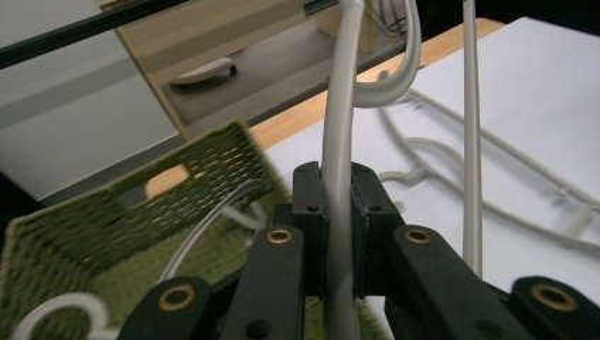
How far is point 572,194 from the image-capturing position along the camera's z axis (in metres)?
0.33

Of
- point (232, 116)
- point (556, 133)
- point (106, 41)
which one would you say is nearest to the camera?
point (556, 133)

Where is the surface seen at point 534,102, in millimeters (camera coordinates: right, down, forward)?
(347, -100, 452)

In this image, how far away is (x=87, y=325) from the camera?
13.00 inches

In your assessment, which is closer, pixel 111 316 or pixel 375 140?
pixel 111 316

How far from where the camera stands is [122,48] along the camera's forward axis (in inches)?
46.17

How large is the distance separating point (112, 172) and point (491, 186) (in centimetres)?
151.4

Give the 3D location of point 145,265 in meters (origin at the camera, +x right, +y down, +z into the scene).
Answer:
(-0.192, 0.118, 0.377)

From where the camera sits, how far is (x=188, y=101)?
70.71 inches

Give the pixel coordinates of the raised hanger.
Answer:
(338, 142)

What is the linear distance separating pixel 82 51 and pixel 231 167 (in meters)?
1.09

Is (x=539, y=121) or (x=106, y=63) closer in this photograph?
(x=539, y=121)

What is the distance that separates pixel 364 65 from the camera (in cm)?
175.5

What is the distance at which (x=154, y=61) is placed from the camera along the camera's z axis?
1.28m

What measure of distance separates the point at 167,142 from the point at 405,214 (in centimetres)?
136.2

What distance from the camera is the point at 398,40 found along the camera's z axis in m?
1.86

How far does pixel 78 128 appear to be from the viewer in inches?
48.64

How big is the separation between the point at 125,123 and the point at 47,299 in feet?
3.92
